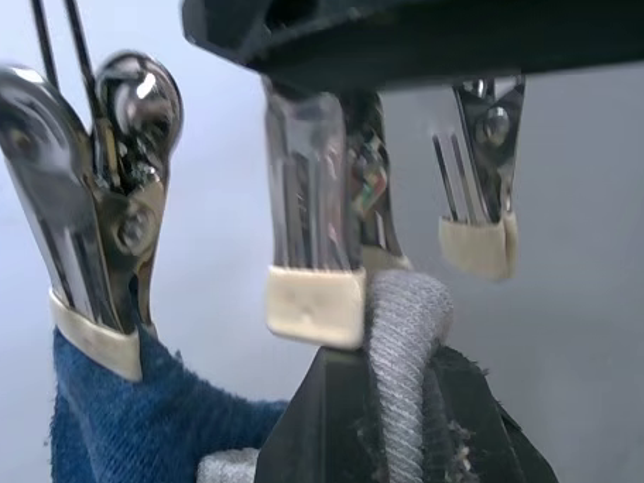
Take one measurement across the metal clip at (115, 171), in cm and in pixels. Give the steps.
Actual size ≈ 2.6 cm
Edges: (23, 203), (170, 153)
Size in the image = √((170 − 23)² + (203 − 153)²) = 155 px
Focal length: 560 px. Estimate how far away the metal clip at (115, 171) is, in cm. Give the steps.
Distance from the camera = focal length × actual size ÷ size in the image = 560 × 2.6 ÷ 155 = 9.4 cm
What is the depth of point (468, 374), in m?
0.083
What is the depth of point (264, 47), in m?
0.077
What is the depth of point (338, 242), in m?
0.089
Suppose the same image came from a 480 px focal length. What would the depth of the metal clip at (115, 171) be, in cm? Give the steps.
Distance from the camera = focal length × actual size ÷ size in the image = 480 × 2.6 ÷ 155 = 8.1 cm
